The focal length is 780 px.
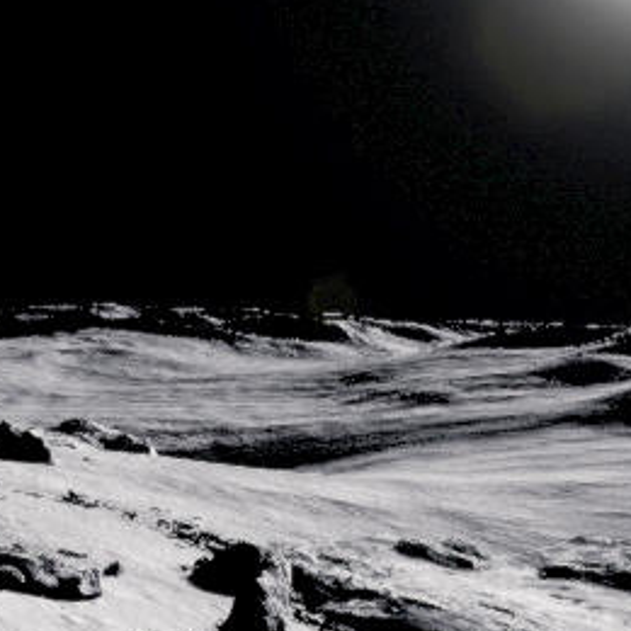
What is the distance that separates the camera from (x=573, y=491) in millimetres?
79572

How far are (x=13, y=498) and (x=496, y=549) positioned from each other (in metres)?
32.6

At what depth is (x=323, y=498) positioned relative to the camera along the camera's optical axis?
63.5 m

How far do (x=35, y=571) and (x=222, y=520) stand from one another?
2978 centimetres

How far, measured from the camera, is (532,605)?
3123 centimetres

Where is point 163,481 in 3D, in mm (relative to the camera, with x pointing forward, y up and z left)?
(59239, -13626, 12141)

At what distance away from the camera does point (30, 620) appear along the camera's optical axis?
1532 cm

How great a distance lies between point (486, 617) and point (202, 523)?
21.5 meters

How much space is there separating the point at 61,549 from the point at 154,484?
31159 mm

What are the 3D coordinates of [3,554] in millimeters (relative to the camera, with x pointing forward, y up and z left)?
(18322, -6175, 7929)

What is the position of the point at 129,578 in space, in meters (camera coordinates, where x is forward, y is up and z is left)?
(24.43, -8.96, 6.23)

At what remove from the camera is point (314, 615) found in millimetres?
27818

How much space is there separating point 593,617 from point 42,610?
24163mm

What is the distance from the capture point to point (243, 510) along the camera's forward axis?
52.3m

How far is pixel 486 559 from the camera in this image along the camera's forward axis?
1772 inches

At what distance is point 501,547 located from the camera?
53.9 metres

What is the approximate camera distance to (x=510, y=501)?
72.4 meters
